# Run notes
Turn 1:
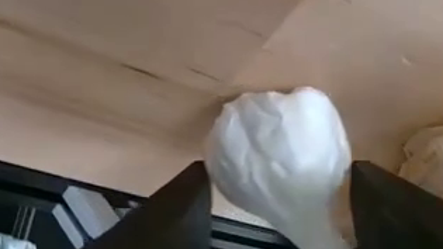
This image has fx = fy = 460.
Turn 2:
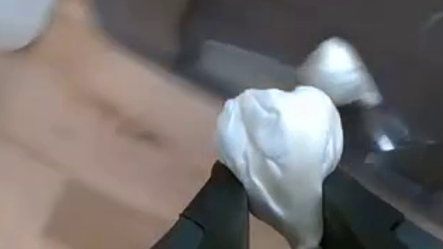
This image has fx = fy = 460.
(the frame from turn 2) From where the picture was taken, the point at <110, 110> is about 271 mm away.
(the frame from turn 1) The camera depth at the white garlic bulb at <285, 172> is 101 mm.
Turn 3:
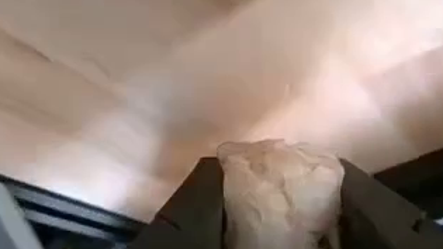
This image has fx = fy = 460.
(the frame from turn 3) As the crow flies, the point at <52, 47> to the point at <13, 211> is 63 mm.
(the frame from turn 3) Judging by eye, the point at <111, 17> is 89 mm from the camera.
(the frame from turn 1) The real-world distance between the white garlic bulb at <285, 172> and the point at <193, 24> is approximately 38 mm.
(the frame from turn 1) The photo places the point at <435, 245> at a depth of 68 mm.
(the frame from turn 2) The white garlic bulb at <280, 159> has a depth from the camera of 95 mm.
